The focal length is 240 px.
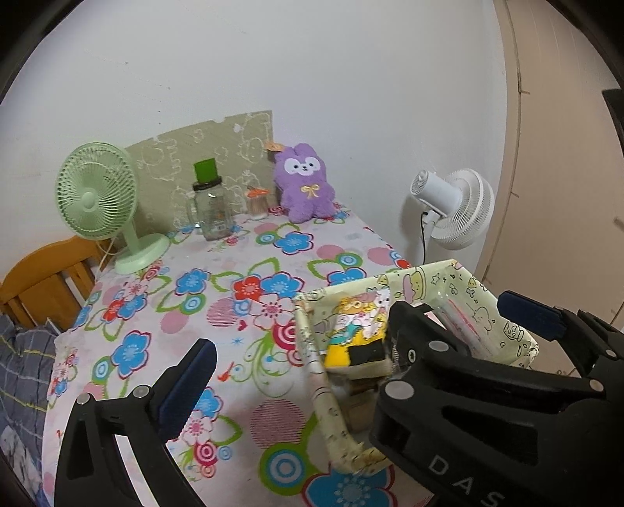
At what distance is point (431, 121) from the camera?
654 millimetres

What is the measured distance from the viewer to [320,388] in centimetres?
14.4

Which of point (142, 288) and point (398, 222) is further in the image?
point (398, 222)

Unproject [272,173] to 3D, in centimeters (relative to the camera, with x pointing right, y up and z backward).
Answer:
(-11.7, 27.7, -62.6)

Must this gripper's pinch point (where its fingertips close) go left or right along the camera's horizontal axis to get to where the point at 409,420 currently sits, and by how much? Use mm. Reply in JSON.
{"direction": "right", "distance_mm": 24}

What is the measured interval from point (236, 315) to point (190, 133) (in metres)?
0.49

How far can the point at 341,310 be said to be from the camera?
8.58 inches

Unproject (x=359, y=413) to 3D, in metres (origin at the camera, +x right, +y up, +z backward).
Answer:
(0.041, -0.126, -0.188)

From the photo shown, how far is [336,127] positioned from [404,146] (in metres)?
0.25

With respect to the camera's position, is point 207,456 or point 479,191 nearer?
point 207,456

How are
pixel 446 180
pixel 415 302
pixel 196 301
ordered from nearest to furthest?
1. pixel 415 302
2. pixel 196 301
3. pixel 446 180

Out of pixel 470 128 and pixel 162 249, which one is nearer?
pixel 162 249

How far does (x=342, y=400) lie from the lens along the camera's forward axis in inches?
8.34

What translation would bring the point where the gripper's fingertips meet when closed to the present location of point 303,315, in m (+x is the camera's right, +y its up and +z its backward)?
(-0.009, -0.001, -0.067)

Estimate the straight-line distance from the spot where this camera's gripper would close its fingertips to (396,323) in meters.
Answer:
0.05

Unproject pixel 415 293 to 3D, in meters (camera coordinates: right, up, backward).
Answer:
(0.113, -0.023, -0.252)

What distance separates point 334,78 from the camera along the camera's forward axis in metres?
0.51

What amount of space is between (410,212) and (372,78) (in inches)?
20.29

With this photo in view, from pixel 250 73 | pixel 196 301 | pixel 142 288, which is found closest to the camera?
pixel 196 301

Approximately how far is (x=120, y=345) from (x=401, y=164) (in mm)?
901

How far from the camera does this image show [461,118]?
668 mm

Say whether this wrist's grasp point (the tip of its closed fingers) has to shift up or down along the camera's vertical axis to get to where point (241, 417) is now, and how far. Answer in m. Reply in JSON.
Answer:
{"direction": "down", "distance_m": 0.118}

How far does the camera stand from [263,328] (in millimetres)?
314

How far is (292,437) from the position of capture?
196mm

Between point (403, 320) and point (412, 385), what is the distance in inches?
1.89

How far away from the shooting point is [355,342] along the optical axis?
0.591 ft

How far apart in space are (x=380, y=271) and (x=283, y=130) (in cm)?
46.0
